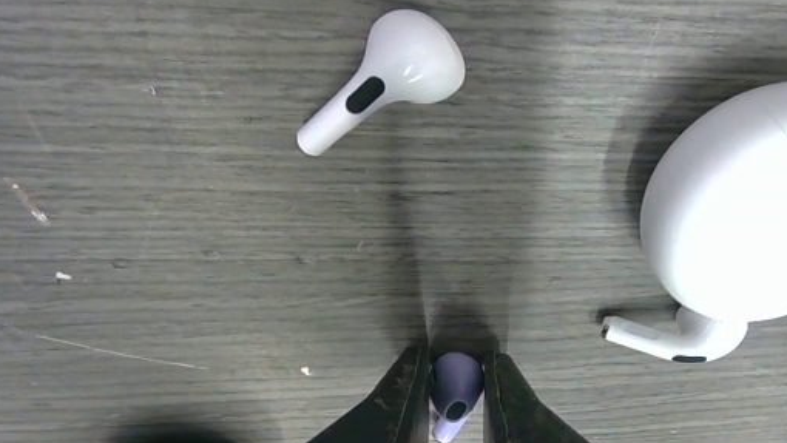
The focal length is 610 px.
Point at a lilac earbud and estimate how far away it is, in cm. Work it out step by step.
Pixel: (457, 374)
Edges: (456, 352), (456, 432)
Size in pixels = 432 - 352 = 80 px
Physical size: about 2.0 cm
Distance = focal length * physical size / size in pixels = 610 * 2.0 / 80 = 15.2 cm
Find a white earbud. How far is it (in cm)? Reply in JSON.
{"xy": [414, 60], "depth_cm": 9.3}
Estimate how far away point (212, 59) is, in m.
0.10
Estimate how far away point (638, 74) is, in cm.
10.9
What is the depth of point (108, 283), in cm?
12.7
